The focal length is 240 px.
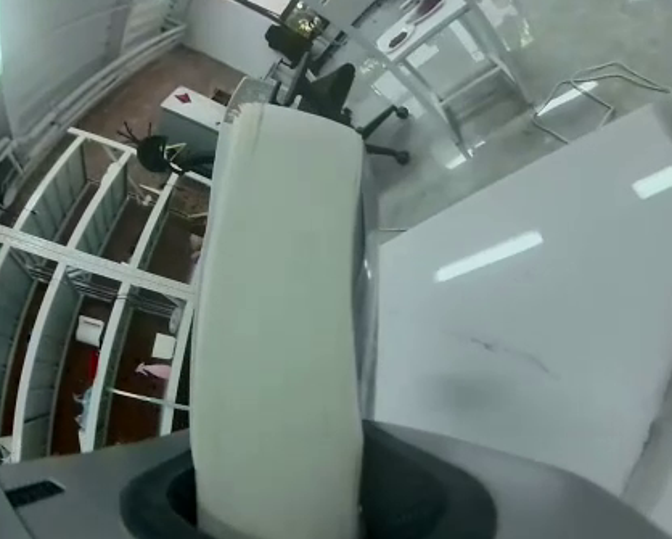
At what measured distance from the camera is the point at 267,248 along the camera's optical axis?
68 millimetres

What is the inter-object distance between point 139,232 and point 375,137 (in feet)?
6.925

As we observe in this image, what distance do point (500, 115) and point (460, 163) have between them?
27.0 centimetres

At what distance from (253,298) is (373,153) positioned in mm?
1332

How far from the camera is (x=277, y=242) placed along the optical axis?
70 millimetres

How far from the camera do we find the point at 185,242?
7.029 ft

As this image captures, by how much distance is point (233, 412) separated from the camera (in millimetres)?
56

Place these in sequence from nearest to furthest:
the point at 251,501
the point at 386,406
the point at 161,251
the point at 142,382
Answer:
the point at 251,501, the point at 386,406, the point at 142,382, the point at 161,251

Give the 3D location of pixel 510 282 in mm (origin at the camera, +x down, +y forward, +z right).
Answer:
(10, 262, 208)

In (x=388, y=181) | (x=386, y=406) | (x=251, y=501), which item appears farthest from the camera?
(x=388, y=181)

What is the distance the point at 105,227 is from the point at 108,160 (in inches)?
35.90

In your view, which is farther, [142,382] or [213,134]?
[213,134]

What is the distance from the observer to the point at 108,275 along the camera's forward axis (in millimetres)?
1105

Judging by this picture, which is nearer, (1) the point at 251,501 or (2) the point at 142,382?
(1) the point at 251,501

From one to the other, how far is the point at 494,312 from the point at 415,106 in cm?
141.3

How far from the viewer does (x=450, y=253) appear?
1.115 ft

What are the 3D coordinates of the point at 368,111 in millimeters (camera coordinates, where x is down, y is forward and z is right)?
(-1152, 1668, 252)

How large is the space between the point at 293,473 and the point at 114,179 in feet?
7.397

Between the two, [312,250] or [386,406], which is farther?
[386,406]

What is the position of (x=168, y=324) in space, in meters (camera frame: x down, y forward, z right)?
(0.427, 1.734, -1.411)

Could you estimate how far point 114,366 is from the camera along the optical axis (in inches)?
52.23

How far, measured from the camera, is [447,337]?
0.980ft

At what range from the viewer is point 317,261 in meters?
0.072
